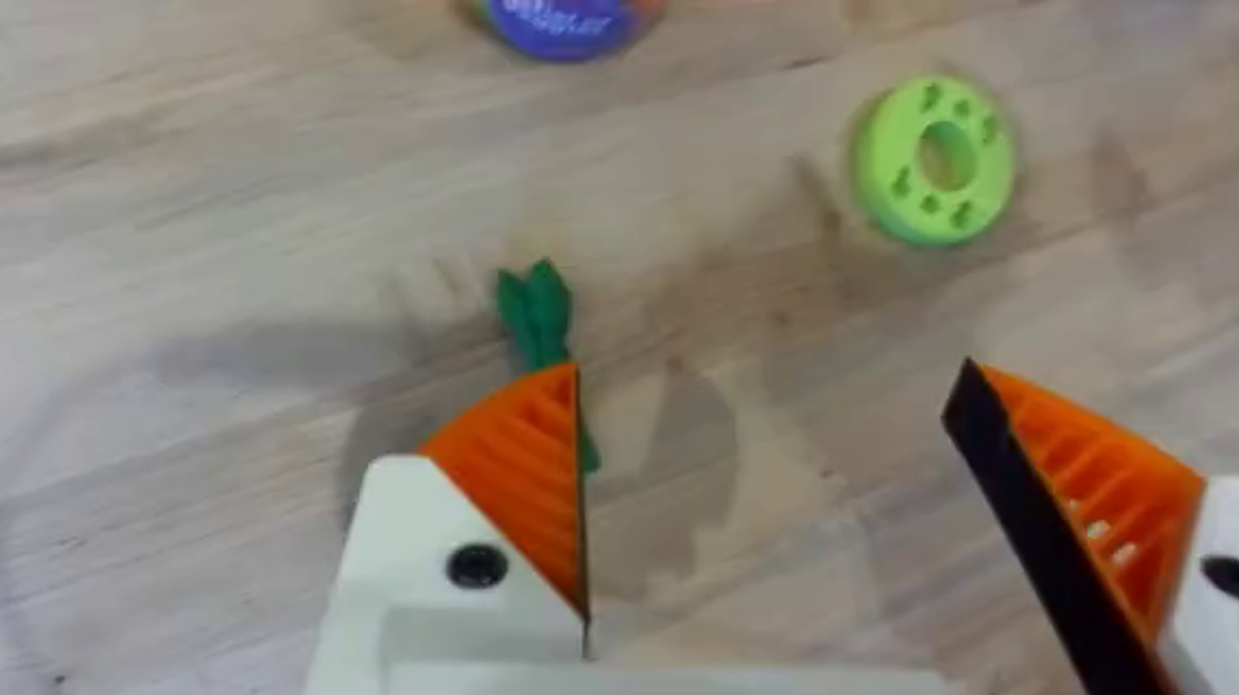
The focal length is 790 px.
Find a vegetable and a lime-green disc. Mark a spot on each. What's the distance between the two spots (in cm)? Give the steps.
Vegetable: pixel (536, 315), depth ≈ 37.6 cm
Lime-green disc: pixel (932, 156), depth ≈ 46.2 cm
Gap across the image ≈ 24.9 cm
Depth gap = 46.2 - 37.6 = 8.6 cm
Distance = sqrt(gap across the image^2 + depth gap^2) = sqrt(24.9^2 + 8.6^2) = 26.3 cm
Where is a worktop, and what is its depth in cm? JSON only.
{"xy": [154, 325], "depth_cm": 34.1}
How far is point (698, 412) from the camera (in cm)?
40.6
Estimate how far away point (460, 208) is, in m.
0.39
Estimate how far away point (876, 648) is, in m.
0.41
